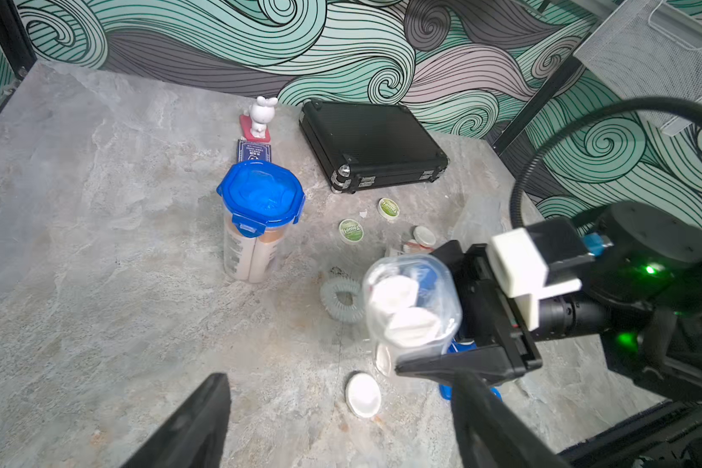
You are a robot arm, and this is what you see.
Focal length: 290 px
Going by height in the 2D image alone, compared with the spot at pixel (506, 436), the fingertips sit higher.
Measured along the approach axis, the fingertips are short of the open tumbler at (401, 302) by 3.7 inches.
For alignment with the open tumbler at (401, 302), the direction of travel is right.
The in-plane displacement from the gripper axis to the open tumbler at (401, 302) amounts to 1.7 inches right and 2.1 inches down.
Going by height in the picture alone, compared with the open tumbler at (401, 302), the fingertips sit lower.
